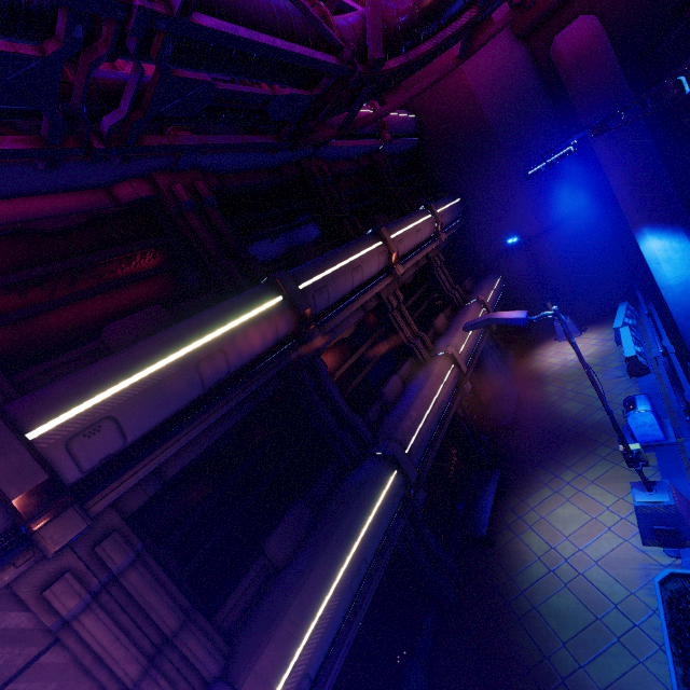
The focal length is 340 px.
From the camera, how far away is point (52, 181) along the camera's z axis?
566 cm

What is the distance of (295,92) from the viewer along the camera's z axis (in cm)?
696

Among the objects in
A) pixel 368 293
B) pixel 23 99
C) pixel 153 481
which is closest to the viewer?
pixel 23 99

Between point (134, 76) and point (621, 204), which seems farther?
point (621, 204)

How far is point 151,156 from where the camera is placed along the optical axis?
6.57 m

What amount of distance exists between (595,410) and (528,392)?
3.29 m

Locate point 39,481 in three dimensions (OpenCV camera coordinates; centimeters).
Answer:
(-333, 149, 376)

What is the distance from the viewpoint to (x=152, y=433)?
5.16 m

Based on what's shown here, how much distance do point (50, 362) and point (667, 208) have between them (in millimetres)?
18572

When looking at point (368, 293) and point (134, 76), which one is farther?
point (368, 293)

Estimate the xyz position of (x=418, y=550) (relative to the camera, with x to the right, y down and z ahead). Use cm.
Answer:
(188, 523, 879)

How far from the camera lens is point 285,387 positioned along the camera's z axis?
7977 mm

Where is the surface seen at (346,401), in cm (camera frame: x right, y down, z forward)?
(4, 154, 938)

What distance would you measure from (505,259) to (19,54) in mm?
19323

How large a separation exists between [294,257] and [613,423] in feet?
27.5

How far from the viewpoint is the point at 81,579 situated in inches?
172

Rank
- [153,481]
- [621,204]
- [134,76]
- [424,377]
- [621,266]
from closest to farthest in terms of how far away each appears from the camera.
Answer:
1. [134,76]
2. [153,481]
3. [424,377]
4. [621,204]
5. [621,266]

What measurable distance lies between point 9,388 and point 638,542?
12192 mm

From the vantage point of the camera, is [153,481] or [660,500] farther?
[660,500]

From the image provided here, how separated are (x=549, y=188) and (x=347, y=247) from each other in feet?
43.3

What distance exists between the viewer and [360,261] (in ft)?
31.8

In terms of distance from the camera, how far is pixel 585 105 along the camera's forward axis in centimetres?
1281

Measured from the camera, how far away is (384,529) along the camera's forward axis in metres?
7.22
